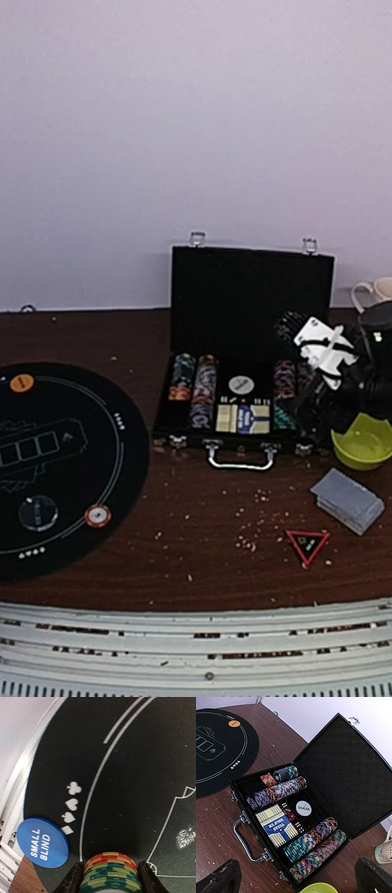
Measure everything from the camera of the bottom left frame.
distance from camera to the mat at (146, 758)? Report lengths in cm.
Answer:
8
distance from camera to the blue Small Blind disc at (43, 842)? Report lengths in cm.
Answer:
10
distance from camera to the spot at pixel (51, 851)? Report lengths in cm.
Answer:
10
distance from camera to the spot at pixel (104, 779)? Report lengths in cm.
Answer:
9
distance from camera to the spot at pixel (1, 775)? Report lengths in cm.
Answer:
14
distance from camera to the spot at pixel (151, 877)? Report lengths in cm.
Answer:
7
